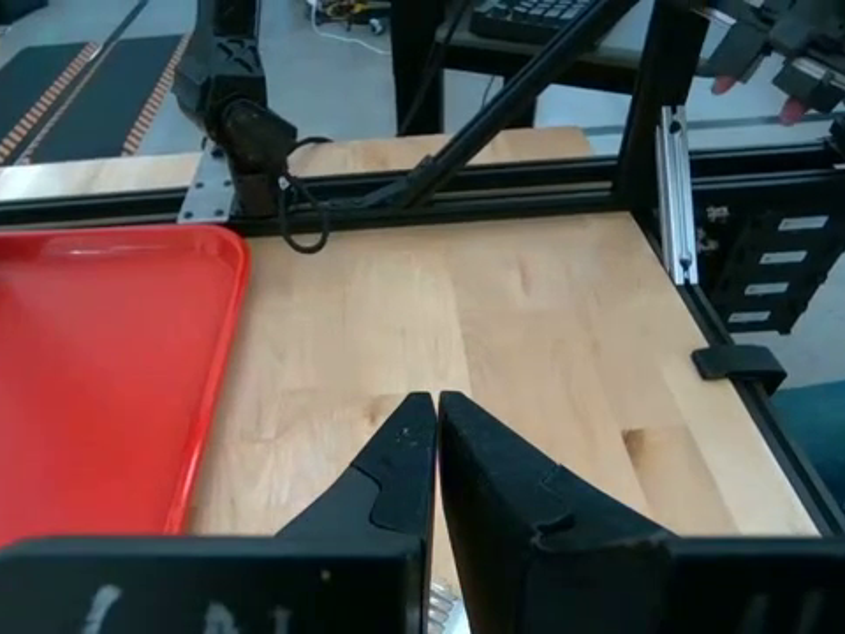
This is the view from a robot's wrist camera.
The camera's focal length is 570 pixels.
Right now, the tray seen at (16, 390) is 448 mm from the gripper tips.
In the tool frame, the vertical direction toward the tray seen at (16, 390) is down.
